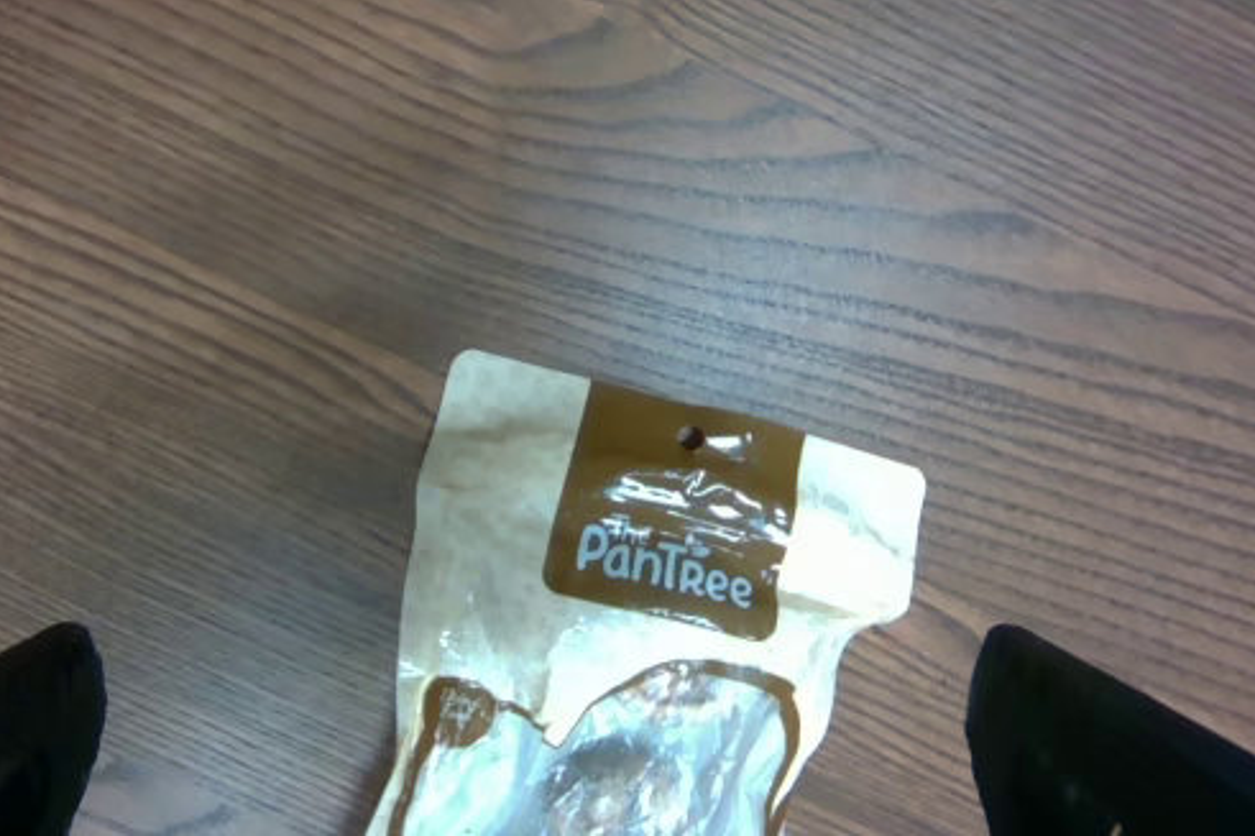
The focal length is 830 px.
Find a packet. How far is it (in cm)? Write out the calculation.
Pixel: (665, 543)
Edges: (406, 590), (838, 653)
Size in the image = sqrt((838 - 406)^2 + (653 - 590)^2) = 437 px
Actual size ≈ 13.7 cm
Distance from the camera = focal length * actual size / size in the image = 830 * 13.7 / 437 = 26.0 cm
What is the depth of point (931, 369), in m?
0.263
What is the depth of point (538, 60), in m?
0.255
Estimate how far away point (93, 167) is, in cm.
25.8
